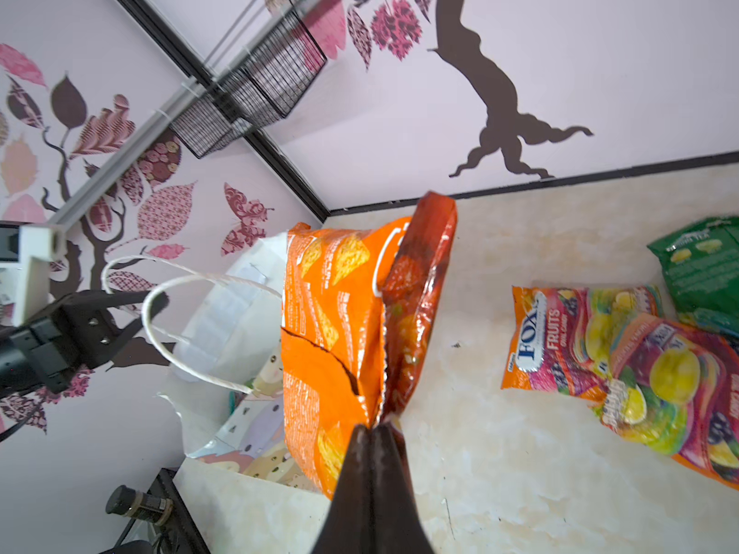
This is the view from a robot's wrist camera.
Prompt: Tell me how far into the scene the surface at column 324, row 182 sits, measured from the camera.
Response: Estimated at 881 mm.

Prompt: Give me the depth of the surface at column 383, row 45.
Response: Roughly 513 mm from the viewpoint.

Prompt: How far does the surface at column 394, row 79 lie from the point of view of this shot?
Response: Roughly 553 mm from the viewpoint.

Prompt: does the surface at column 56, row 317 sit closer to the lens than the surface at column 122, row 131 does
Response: Yep.

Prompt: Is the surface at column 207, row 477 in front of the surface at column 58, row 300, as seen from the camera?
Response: Nope.

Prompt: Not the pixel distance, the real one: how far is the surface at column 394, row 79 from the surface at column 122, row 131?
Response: Just about 571 mm.

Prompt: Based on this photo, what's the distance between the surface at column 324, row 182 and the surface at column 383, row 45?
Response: Just about 413 mm.

